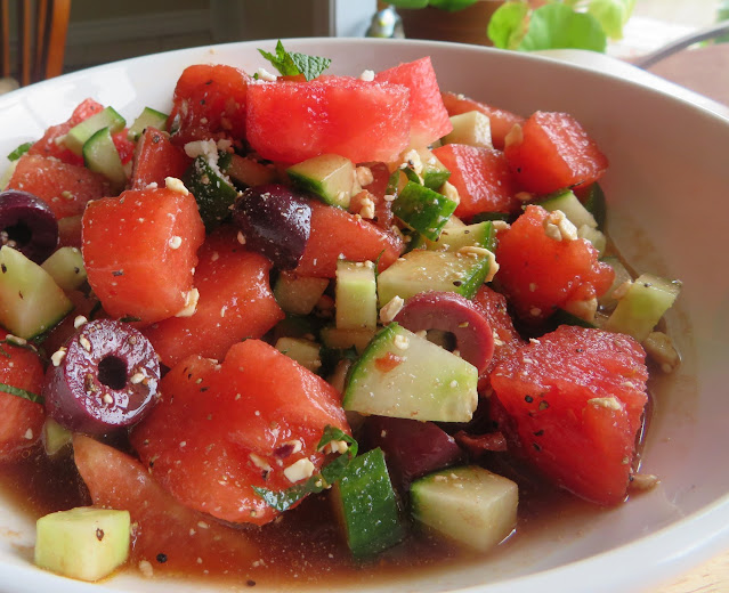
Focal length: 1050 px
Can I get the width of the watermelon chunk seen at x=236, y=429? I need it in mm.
roughly 36mm
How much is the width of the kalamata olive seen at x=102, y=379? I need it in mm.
I'd estimate 20mm.
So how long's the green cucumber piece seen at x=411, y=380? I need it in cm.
My estimate is 2.4cm.
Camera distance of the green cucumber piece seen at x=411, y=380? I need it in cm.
Close to 19.3cm.
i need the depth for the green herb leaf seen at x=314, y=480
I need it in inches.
7.4in.
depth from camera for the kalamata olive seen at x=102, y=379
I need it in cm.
About 19.4cm.
